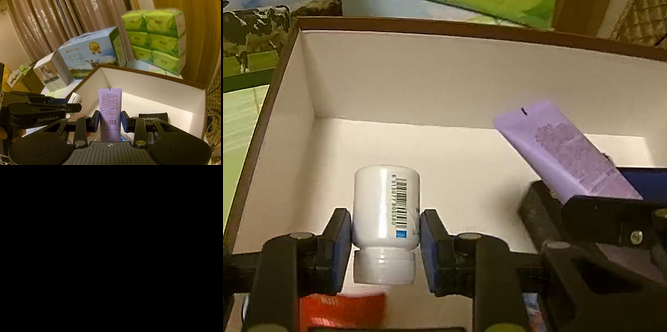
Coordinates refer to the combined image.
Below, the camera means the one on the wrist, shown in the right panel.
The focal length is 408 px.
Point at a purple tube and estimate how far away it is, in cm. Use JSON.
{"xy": [562, 149], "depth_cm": 16.5}
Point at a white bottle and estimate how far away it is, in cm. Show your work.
Pixel: (386, 209)
Endpoints: (386, 165), (386, 285)
Size in pixels = 285 - 165 = 120 px
Real size: about 4.4 cm
Distance = focal length * real size / size in pixels = 408 * 4.4 / 120 = 15.0 cm
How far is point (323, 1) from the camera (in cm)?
34.7
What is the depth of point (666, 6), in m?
0.642
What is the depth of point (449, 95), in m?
0.339
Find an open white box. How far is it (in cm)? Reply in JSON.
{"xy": [453, 79], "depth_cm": 32.4}
